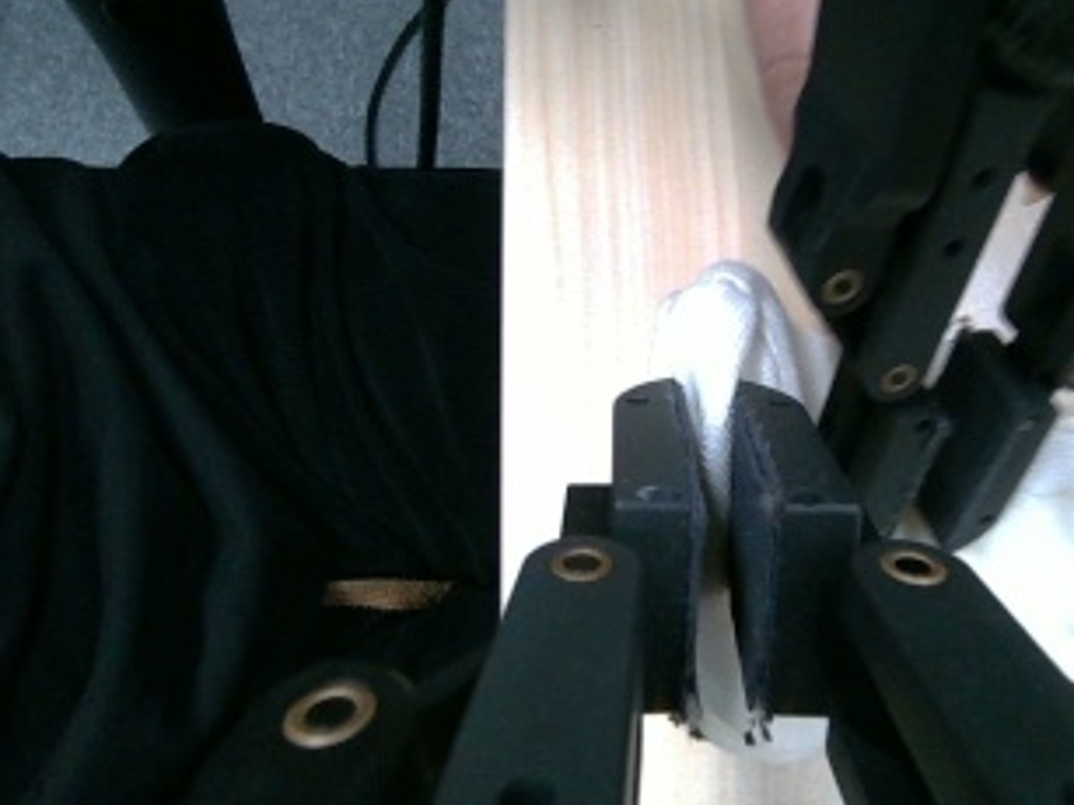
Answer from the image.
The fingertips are 6.1cm off the table.
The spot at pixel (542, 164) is 0.0cm above the table.
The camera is 17.0cm above the table.
